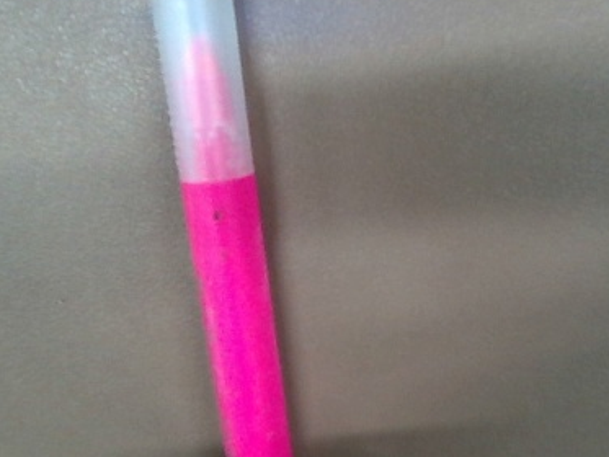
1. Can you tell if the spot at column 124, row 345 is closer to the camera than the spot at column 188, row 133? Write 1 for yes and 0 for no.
0
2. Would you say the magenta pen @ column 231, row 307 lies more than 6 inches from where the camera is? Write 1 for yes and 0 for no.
0
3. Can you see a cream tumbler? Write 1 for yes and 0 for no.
0
